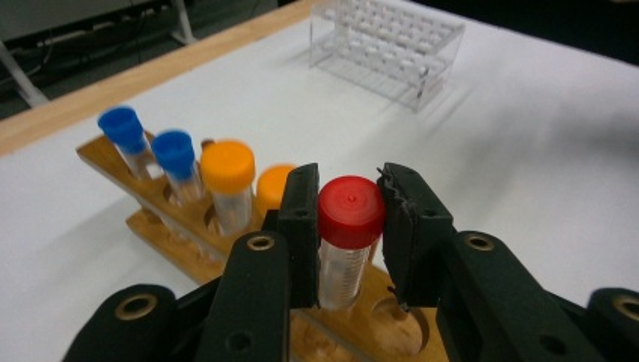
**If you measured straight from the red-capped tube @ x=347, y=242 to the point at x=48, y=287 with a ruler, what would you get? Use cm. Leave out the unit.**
23.9

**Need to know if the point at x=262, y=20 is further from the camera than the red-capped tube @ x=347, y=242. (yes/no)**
Yes.

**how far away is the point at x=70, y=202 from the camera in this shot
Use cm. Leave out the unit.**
26.7

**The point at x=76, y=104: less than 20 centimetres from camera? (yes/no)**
No.

